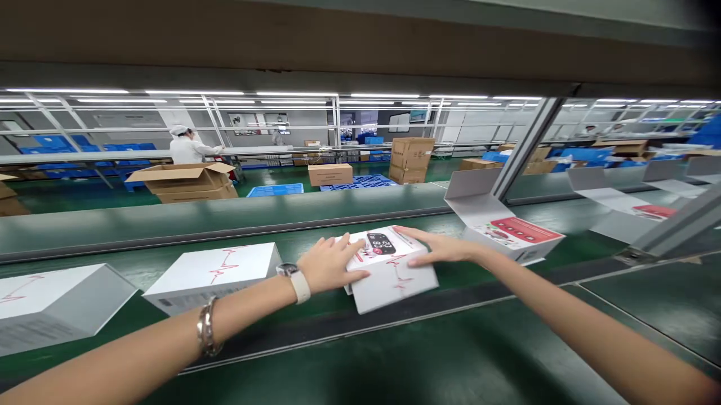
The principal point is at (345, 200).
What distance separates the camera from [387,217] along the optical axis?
2.198 ft

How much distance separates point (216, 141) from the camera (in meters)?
3.489

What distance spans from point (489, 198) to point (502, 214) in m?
0.066

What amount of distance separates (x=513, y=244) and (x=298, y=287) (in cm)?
41.5

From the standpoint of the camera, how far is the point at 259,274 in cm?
28.0

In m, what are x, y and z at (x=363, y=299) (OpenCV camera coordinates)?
(0.029, 0.215, 0.287)

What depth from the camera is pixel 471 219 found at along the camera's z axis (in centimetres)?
42.4

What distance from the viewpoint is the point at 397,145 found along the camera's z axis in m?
2.607

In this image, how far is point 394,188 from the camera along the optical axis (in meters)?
2.918

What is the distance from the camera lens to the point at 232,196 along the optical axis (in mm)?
2266

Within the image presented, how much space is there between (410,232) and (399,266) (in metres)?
0.090

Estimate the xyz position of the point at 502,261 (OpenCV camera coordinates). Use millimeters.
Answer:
(228, 116, 252)

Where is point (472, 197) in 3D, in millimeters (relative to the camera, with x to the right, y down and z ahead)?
(344, -13, 473)

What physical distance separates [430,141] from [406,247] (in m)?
2.731

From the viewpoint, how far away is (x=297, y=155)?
403.9 centimetres

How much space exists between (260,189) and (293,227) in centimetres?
110.2

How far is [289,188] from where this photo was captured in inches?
58.84
